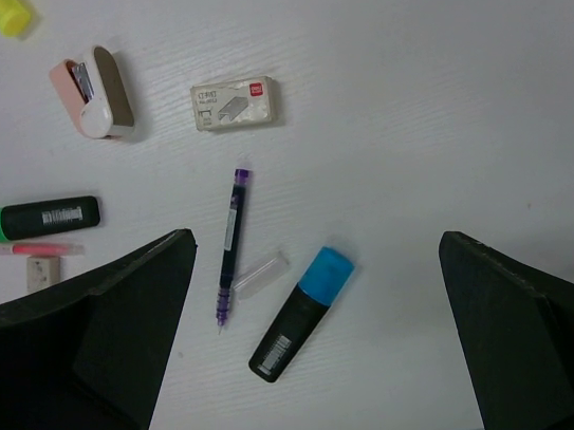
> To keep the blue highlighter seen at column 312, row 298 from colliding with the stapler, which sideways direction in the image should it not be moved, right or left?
Left.
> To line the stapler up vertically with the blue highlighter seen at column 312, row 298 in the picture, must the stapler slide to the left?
No.
